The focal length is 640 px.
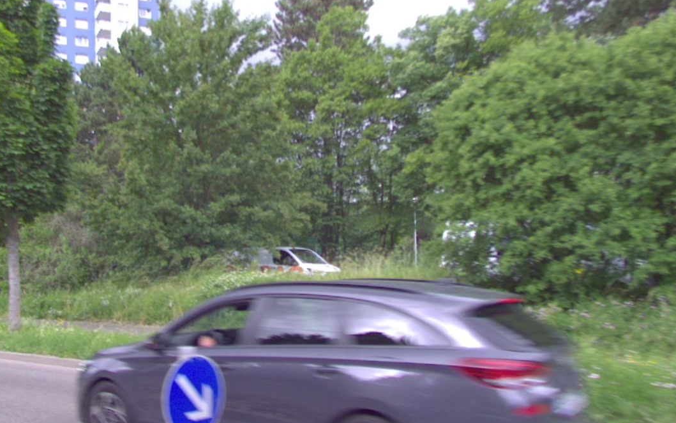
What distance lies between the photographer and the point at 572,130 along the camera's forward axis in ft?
42.9

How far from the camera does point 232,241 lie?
71.6 ft

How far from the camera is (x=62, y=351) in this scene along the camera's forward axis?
36.4 ft

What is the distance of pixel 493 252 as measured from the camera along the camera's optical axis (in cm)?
1304

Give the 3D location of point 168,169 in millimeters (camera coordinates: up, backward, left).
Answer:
(1573, -23661, 6392)

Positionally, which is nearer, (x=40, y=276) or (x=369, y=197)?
(x=40, y=276)

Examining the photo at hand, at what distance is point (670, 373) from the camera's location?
336cm

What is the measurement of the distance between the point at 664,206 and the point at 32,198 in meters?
13.1

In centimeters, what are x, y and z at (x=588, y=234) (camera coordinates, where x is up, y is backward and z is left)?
(-43, -1176, -415)

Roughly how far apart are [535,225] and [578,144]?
5.78ft

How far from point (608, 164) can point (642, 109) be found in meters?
1.01

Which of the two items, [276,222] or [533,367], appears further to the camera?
[276,222]

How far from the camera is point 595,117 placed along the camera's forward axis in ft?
41.3

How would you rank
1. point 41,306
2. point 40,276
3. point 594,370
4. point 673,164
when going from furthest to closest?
point 40,276 > point 41,306 > point 673,164 > point 594,370

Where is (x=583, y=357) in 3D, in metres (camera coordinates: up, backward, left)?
(-0.75, -3.54, -1.25)

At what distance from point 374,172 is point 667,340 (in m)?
29.4

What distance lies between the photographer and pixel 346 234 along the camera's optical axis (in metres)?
33.5

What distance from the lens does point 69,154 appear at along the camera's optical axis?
14279mm

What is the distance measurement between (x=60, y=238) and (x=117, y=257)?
87.5 inches

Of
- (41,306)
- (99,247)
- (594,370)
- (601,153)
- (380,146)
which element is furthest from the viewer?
(380,146)

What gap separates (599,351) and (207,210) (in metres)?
18.0

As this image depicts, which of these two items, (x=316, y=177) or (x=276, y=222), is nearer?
(x=276, y=222)

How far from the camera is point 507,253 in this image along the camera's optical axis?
12557 mm
